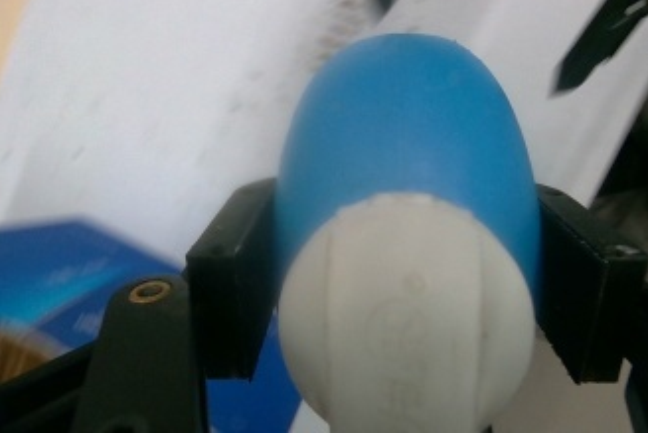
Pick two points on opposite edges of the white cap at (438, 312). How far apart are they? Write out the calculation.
True span: about 4.2 cm
Opposite edges: (279, 310), (532, 314)
Span in pixels = sqrt((532 - 279)^2 + (314 - 310)^2) = 253 px
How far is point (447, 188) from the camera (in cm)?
7.2
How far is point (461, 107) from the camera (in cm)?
8.3
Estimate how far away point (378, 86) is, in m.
0.084
